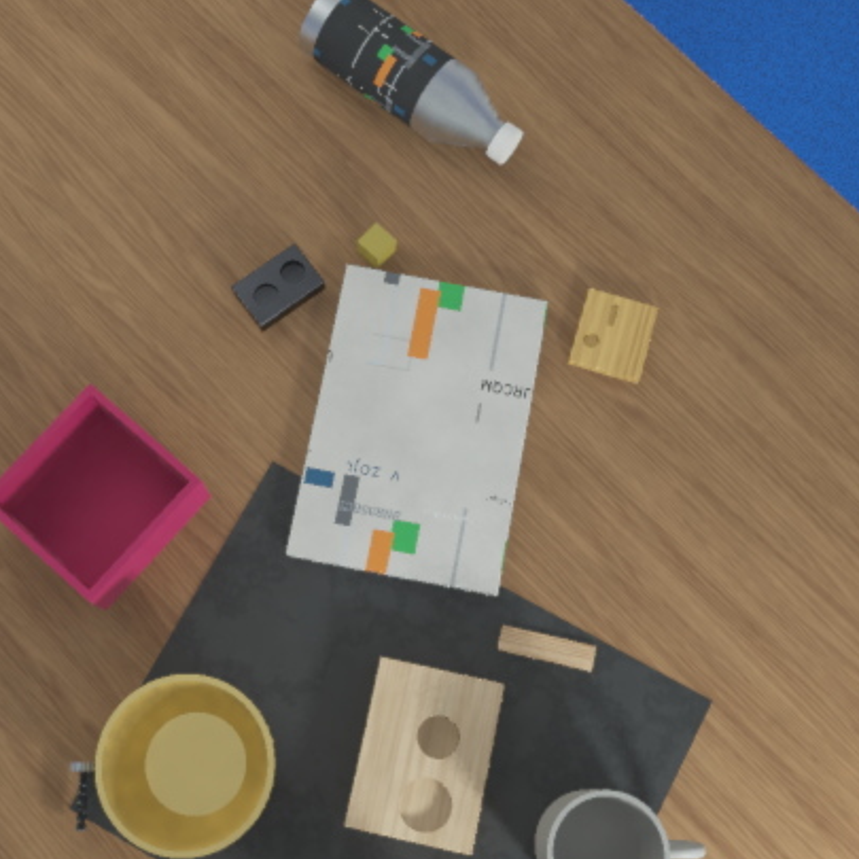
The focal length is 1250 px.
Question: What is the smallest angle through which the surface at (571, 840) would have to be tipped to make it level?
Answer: 0 degrees.

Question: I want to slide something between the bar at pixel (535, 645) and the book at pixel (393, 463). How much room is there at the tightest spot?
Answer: 22 millimetres.

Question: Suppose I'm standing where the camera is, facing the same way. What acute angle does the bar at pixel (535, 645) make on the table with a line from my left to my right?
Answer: 12 degrees.

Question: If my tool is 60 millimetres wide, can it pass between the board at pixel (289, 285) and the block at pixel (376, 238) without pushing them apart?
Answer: No.

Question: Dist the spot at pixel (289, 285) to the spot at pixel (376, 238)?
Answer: 77 millimetres.

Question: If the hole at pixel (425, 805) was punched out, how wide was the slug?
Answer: 38 millimetres.

